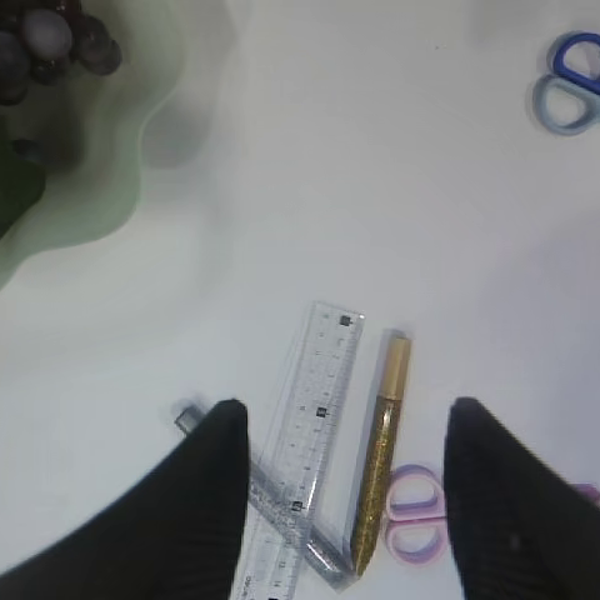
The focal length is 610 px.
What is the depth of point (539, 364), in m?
0.342
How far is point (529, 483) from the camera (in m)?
0.086
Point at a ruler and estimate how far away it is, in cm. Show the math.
Pixel: (295, 456)
Endpoints: (268, 449), (326, 463)
Size in pixels = sqrt((326 - 268)^2 + (463 - 449)^2) = 60 px
Real size ≈ 3.2 cm
Distance from the camera = focal length * real size / size in pixels = 610 * 3.2 / 60 = 32.5 cm
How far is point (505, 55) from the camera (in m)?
0.326
